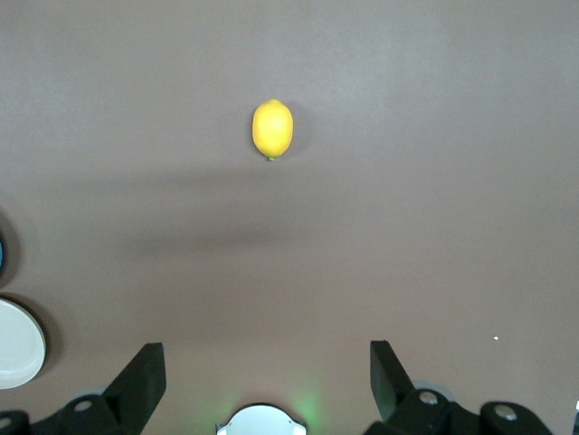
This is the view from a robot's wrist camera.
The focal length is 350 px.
Prompt: is point column 559, row 228 further away than 30 cm from cam
Write 1 for yes and 0 for no.
Response: 1

Prompt: is point column 467, row 327 further away than 40 cm from cam
Write 1 for yes and 0 for no.
Response: 1

Prompt: is point column 454, row 82 further away than 35 cm from cam
Write 1 for yes and 0 for no.
Response: 1

Prompt: is point column 61, row 120 further away than 100 cm from cam
Write 1 for yes and 0 for no.
Response: 0

